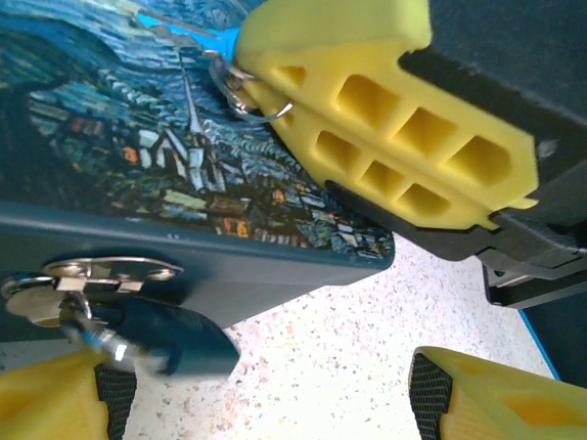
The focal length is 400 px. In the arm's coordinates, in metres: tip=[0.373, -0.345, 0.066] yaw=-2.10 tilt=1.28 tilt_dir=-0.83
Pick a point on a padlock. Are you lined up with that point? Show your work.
Padlock: pixel (167, 346)
Going straight down, the gripper lands at: (148, 407)
Gap right in the image ≈ -0.028 m, ignoring height (the point only appears right of the landing spot because of the viewpoint)
Gap up in the image ≈ -0.004 m
Image right, in the arm's axes = (cos(yaw), sin(yaw)) = (cos(-2.10), sin(-2.10)) = (-0.505, -0.863)
Image up, in the arm's axes = (-sin(yaw), cos(yaw)) = (0.863, -0.505)
Move = gap right × image right + gap up × image up = -0.028 × (-0.505, -0.863) + (-0.004) × (0.863, -0.505) = (0.011, 0.026) m
Goal = tip + move = (0.373, -0.345) + (0.011, 0.026) = (0.384, -0.319) m
Length of the move = √(0.011² + 0.026²) = 0.028 m
Lined up (within 0.02 m)? 0.028 ≥ 0.02, so no
